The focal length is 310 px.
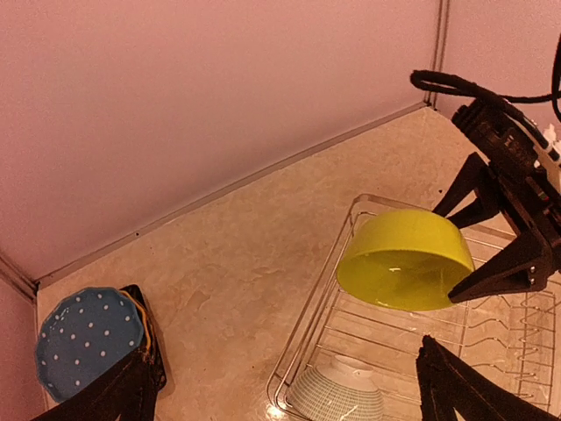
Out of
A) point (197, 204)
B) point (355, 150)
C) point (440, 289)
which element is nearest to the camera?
point (440, 289)

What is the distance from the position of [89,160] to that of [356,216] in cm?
48.9

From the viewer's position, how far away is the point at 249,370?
1.270 feet

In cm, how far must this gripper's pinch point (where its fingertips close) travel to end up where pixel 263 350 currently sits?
34.4

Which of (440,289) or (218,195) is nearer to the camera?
(440,289)

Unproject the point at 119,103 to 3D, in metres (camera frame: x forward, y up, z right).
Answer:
(0.441, 0.178, -0.266)

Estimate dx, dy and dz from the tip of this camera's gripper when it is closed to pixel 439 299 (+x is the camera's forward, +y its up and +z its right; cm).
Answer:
(14.4, -2.6, 13.6)

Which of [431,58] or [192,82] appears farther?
[431,58]

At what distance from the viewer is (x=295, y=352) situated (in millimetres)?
393

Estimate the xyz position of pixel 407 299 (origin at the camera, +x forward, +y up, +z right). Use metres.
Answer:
(0.255, -0.079, 0.113)

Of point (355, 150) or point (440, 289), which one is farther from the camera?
point (355, 150)

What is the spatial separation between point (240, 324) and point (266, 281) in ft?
0.270

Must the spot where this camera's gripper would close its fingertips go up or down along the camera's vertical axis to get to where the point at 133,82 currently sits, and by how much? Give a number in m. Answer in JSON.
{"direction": "up", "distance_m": 0.260}

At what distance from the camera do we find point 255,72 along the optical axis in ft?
1.768

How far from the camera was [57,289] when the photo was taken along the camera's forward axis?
49.8 centimetres

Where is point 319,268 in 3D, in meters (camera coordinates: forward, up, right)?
(0.489, -0.092, 0.061)

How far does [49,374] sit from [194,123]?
19.33 inches

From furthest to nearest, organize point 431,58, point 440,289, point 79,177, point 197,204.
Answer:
1. point 431,58
2. point 197,204
3. point 79,177
4. point 440,289

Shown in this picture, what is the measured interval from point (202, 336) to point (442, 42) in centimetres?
92.6

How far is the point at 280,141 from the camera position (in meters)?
0.672

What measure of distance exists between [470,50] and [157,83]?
2.557ft

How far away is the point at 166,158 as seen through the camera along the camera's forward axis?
1.811 feet

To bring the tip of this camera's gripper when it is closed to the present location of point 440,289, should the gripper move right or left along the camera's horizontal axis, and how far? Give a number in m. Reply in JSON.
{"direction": "right", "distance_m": 0.138}

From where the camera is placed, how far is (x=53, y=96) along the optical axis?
369mm

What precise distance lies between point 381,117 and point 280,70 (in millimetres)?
364

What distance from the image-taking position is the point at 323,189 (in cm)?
61.1

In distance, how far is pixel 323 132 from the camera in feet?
2.377
